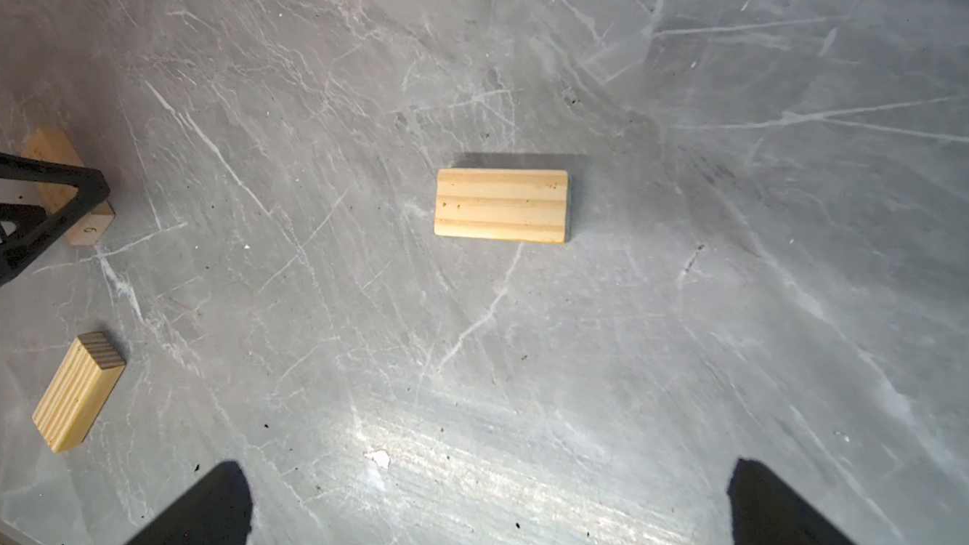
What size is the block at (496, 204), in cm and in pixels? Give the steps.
Physical size ≈ 5.9 cm
Edge pixels: (436, 202), (566, 207)
Size in the image = √((566 - 436)² + (207 - 202)²) = 130 px
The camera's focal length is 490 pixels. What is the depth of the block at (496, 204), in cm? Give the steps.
Distance = focal length · physical size / size in the image = 490 · 5.9 / 130 = 22.2 cm
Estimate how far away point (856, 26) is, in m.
0.190
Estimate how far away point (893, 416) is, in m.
0.179
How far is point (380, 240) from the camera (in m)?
0.247
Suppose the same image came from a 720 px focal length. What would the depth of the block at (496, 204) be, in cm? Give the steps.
Distance = focal length · physical size / size in the image = 720 · 5.9 / 130 = 32.7 cm
